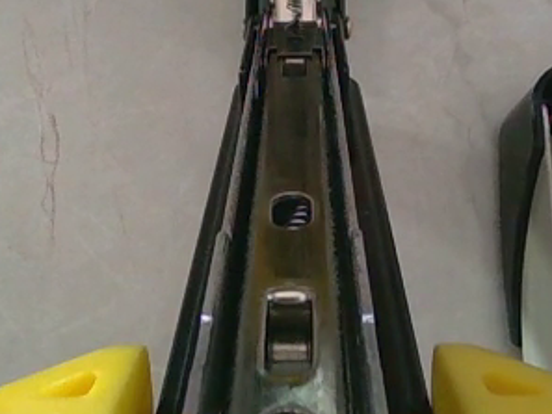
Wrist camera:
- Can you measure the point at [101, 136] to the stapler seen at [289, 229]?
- Somewhere around 10.7 cm.
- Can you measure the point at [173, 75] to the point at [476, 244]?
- Somewhere around 9.0 cm.
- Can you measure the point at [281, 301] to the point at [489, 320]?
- Somewhere around 11.5 cm.
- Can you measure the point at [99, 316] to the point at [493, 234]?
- Somewhere around 10.0 cm.
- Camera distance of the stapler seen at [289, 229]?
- The camera is 9.1 cm from the stapler seen at [289, 229].
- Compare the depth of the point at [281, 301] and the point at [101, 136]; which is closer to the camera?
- I'd say the point at [281, 301].
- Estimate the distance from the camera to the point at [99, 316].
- Roughly 17.7 cm.
